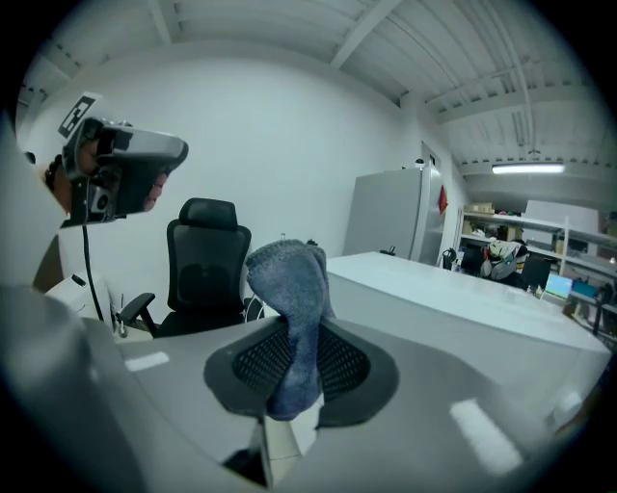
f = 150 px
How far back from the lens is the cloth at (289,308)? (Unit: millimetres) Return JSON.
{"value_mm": 91}
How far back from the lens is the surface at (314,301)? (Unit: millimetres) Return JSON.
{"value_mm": 94}
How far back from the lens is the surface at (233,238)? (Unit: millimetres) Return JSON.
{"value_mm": 840}
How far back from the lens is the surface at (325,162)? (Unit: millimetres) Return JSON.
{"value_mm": 1032}
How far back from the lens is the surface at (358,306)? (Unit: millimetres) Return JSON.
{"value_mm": 150}
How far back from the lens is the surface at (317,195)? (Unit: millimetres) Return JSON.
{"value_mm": 1060}
